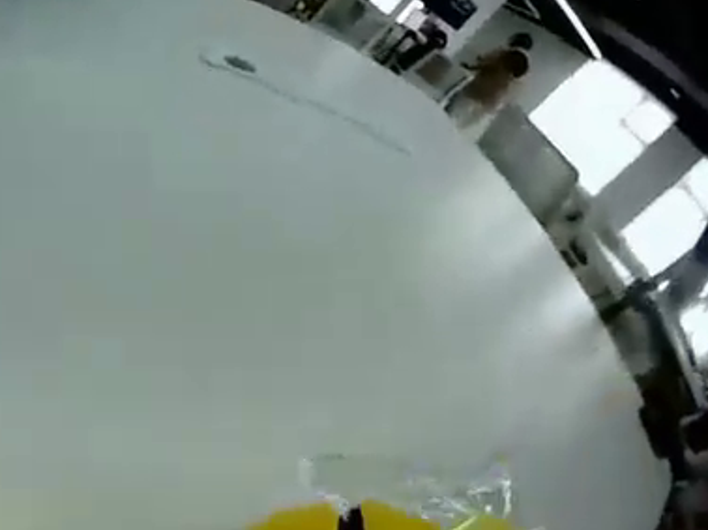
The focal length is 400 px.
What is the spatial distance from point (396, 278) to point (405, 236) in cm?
6.3

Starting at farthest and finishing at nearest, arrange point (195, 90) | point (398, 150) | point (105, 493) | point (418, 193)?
1. point (398, 150)
2. point (418, 193)
3. point (195, 90)
4. point (105, 493)

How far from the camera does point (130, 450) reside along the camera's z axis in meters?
0.103

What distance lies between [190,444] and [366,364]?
10.2 centimetres

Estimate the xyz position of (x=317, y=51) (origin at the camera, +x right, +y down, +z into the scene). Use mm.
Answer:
(-66, -401, 661)

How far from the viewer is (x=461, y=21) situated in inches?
121.24

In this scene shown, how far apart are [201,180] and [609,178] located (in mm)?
5115

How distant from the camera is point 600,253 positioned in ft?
5.958

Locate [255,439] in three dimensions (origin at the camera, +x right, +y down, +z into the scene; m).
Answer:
(-0.037, 0.064, 0.134)

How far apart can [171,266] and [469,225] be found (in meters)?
0.366

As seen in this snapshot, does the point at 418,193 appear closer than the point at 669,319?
Yes

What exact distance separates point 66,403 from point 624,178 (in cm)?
520.8

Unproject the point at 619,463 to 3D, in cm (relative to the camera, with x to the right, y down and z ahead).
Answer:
(28.9, 20.1, 31.6)

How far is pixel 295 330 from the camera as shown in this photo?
184mm

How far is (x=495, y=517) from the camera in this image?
16.9cm

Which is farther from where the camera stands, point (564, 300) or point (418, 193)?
point (564, 300)

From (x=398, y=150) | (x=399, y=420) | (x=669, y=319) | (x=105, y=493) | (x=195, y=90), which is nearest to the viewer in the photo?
(x=105, y=493)

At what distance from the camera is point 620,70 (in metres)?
4.004

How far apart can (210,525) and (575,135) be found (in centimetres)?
559.3

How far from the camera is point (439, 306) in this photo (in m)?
0.281

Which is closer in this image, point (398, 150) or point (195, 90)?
point (195, 90)

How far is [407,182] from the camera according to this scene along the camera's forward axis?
1.378 feet

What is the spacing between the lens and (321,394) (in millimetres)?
167
